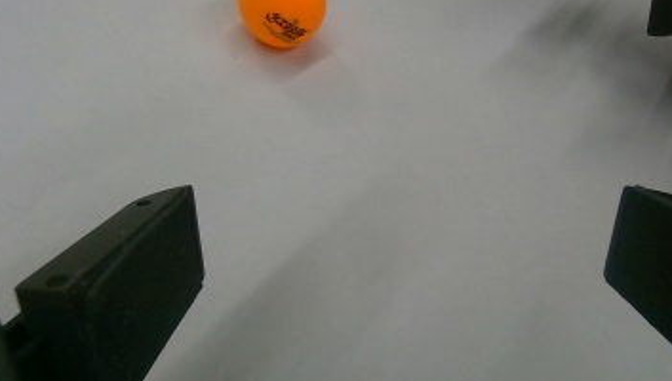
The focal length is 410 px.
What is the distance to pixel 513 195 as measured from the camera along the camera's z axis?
0.19 m

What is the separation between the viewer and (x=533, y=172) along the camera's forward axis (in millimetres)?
202

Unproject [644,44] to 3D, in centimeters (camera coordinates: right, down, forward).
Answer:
(22.7, -10.7, 29.0)

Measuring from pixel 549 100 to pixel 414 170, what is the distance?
11.1 centimetres

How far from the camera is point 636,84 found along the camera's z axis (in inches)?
10.33

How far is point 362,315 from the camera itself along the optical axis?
0.15 meters

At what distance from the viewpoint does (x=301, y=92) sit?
194 mm

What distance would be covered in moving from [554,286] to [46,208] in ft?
0.64

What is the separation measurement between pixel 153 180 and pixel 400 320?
0.10 m

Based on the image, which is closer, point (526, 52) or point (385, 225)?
point (385, 225)

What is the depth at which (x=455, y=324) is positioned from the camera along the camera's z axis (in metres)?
0.15

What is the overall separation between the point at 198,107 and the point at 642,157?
9.48 inches

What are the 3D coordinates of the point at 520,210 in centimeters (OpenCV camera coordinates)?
(8.6, 0.9, 18.8)

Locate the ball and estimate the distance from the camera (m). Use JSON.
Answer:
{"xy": [282, 4], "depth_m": 0.176}

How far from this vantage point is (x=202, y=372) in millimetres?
128

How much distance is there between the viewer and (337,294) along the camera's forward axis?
150 mm

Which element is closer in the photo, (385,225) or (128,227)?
(128,227)

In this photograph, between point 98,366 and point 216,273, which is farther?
point 216,273
